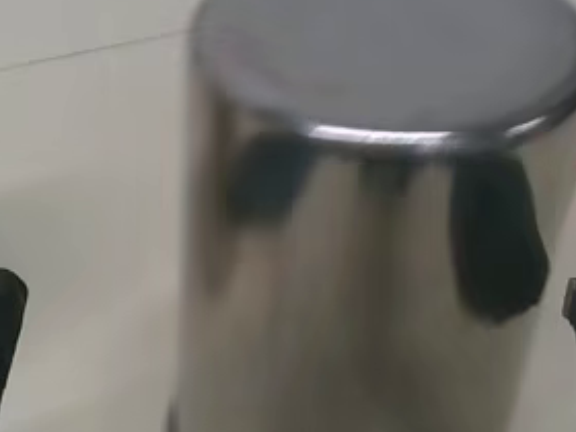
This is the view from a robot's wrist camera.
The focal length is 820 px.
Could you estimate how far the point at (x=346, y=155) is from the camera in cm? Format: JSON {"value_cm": 8.2}
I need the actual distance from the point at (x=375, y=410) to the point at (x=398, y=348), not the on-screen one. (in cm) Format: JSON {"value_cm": 1.0}
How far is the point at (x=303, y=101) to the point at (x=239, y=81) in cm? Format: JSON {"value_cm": 0.8}
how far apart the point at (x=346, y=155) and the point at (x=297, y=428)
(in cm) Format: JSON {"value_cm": 4.1}
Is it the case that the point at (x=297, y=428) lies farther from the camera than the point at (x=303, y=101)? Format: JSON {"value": true}
